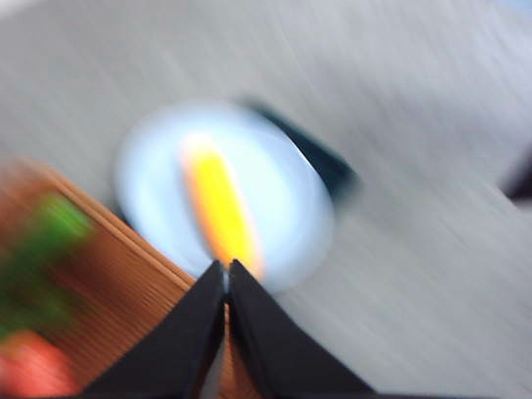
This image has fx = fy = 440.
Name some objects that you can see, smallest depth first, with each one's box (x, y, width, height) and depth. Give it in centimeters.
red tomato: [3, 332, 76, 65]; 31.6 cm
yellow banana: [183, 135, 80, 144]; 43.6 cm
white plate: [115, 103, 218, 189]; 46.8 cm

